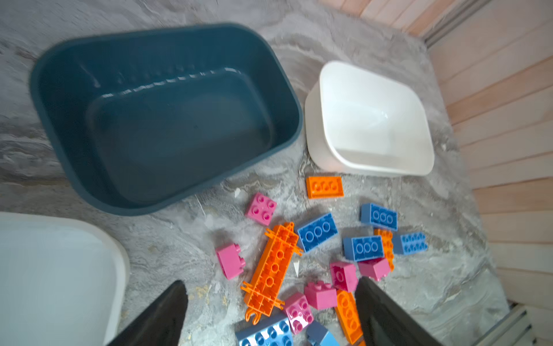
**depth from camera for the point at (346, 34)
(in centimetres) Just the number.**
44.1

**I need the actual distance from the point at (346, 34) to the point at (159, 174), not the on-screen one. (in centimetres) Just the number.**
47.9

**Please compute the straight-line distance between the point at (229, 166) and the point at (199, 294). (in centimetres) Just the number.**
15.0

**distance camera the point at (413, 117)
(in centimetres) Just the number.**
38.2

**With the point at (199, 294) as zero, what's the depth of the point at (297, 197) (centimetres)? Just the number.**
7.7

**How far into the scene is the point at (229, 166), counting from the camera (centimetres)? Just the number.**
26.6

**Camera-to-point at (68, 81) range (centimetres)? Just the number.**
18.7

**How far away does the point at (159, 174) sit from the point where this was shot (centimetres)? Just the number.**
23.2

